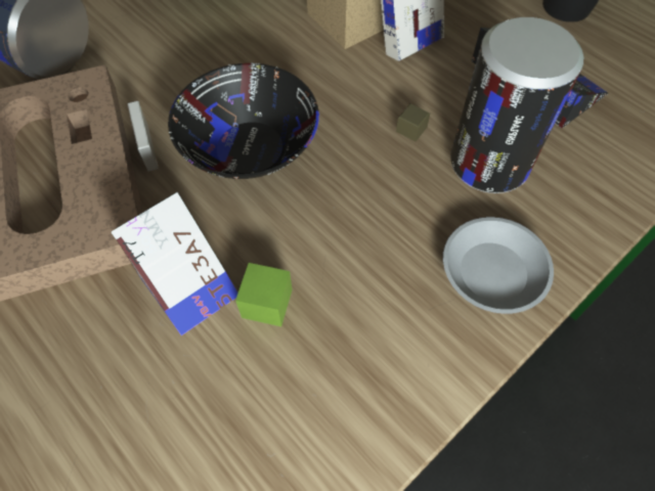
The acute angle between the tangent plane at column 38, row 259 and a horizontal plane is 0 deg.
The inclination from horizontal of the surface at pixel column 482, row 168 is 90 deg.
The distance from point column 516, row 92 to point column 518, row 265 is 13 centimeters.
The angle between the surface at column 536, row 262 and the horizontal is 46 deg.
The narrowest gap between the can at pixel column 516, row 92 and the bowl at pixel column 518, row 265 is 3 centimeters.
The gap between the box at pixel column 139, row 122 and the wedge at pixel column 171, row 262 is 8 centimeters.
